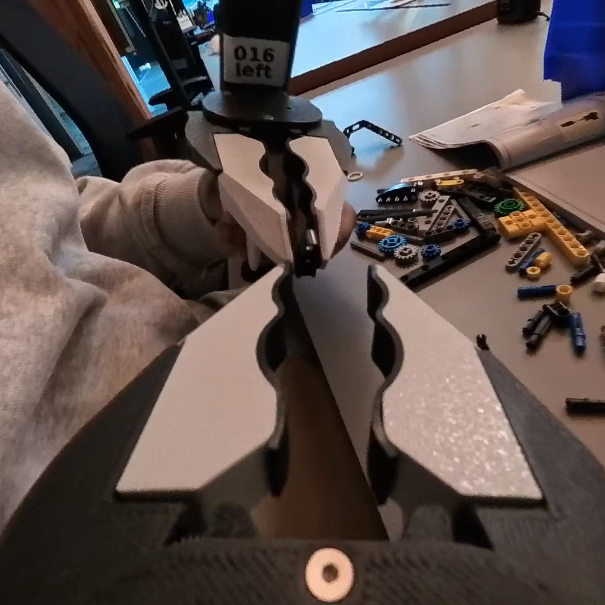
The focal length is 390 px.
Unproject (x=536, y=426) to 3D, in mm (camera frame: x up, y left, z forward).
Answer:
(-23, -44, 71)

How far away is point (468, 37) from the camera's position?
739mm

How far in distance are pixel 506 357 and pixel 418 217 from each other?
0.157m

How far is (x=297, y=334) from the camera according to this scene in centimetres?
27.7

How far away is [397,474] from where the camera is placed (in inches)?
2.79

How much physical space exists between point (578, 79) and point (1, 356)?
1.581ft

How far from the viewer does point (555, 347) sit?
7.62 inches

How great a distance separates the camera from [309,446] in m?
0.206

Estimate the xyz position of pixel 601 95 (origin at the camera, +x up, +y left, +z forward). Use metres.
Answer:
(0.178, -0.258, 0.320)

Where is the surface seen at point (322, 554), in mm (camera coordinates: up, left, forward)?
(-33, -3, 52)

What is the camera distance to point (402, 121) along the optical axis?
1.673 feet

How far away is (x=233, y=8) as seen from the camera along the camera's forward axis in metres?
0.217

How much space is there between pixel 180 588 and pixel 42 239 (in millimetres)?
207

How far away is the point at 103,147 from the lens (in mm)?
1059

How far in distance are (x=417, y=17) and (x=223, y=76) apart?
911mm

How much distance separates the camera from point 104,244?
34.6 centimetres

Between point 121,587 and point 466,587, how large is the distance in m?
0.043
